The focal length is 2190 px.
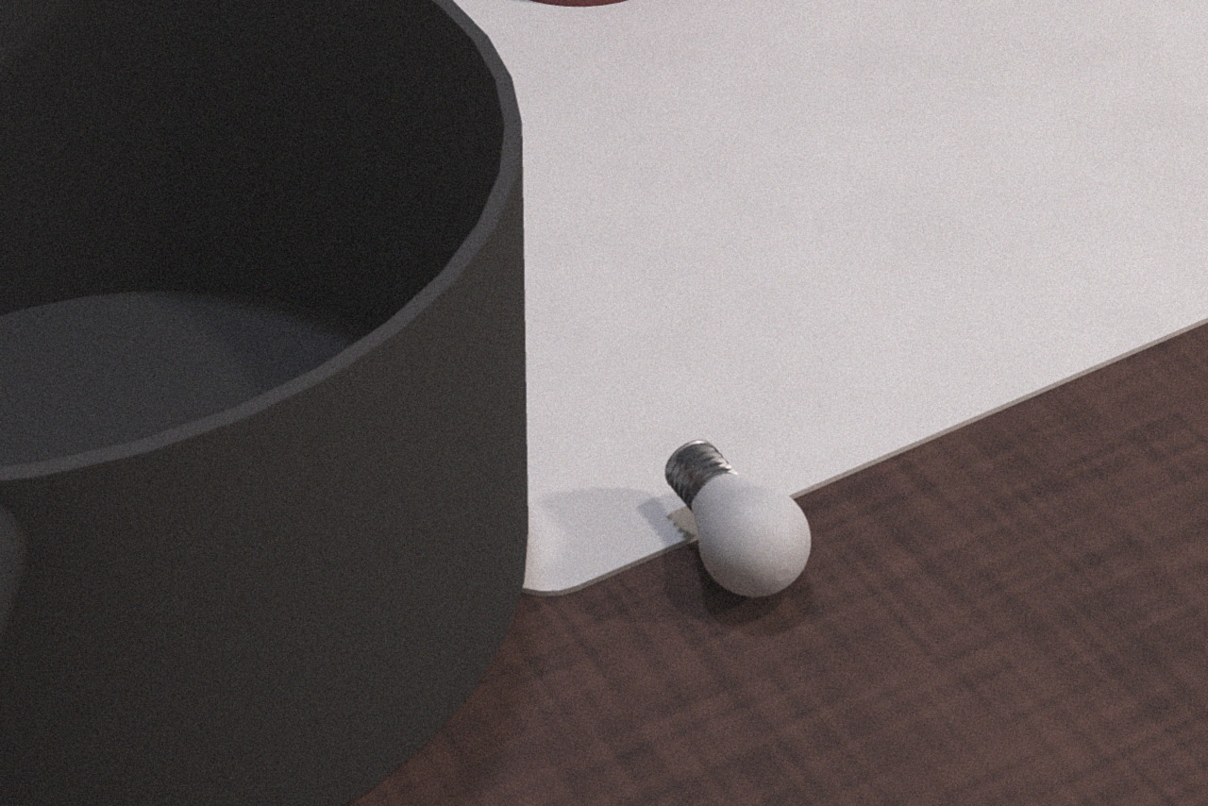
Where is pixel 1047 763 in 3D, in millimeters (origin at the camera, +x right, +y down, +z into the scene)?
(79, 64, 388)

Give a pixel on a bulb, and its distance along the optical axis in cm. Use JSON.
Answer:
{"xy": [739, 522], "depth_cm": 40.5}

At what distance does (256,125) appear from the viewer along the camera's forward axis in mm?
456

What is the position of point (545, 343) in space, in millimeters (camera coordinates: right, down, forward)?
(-13, -13, 478)

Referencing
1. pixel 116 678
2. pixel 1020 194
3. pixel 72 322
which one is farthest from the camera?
pixel 1020 194

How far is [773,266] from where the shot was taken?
0.50m

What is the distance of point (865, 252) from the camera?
501mm

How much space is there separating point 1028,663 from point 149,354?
197 millimetres

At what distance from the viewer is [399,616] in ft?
1.20

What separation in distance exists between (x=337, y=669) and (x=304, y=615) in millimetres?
17

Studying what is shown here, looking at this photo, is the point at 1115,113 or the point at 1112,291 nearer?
the point at 1112,291

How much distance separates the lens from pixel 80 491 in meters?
0.31

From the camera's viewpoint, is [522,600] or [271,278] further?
[271,278]

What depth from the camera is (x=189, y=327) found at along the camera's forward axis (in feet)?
1.57

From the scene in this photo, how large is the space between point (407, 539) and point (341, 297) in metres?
0.13

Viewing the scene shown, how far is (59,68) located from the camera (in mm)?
451

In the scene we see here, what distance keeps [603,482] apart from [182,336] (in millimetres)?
102

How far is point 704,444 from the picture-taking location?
0.43 metres
